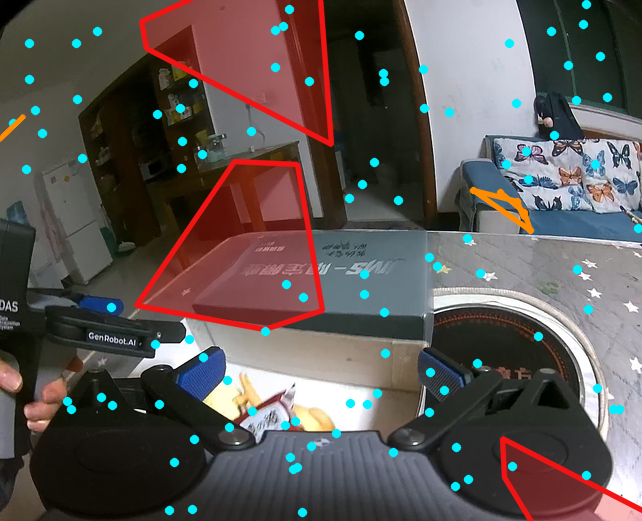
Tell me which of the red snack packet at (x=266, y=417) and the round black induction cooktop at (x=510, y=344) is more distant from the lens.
round black induction cooktop
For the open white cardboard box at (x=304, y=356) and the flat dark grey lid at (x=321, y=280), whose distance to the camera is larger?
flat dark grey lid
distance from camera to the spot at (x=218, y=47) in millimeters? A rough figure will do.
1836
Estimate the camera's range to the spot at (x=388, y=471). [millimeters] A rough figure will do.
44
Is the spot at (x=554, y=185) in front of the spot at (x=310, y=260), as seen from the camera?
no
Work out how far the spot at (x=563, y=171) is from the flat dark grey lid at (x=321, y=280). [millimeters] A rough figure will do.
1848
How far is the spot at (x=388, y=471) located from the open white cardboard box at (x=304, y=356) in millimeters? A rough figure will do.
248
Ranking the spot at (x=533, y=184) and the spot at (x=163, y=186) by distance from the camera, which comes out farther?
spot at (x=163, y=186)
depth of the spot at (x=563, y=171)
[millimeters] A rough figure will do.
1269
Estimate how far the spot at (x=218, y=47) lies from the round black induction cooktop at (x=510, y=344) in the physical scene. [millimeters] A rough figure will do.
2731
